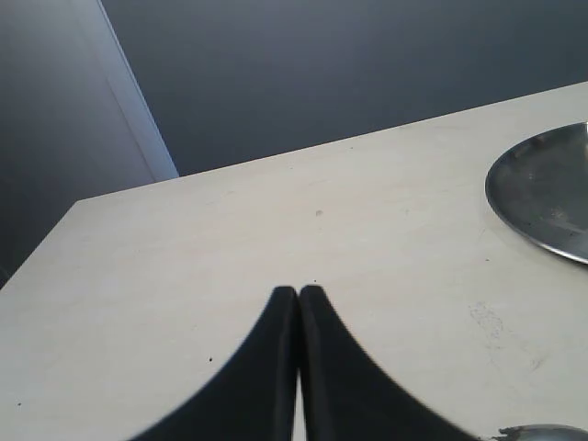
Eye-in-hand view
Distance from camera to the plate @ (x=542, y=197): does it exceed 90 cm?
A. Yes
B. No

B. No

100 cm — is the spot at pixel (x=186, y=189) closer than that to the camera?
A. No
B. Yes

B. Yes

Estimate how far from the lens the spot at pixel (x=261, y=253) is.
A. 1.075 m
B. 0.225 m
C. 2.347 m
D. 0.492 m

D. 0.492 m

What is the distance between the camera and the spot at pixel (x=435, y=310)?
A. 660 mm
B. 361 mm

B. 361 mm

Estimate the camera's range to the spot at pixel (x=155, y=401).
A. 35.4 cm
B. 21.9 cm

A. 35.4 cm

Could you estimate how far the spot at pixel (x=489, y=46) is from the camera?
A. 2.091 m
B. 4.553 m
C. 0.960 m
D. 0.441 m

C. 0.960 m

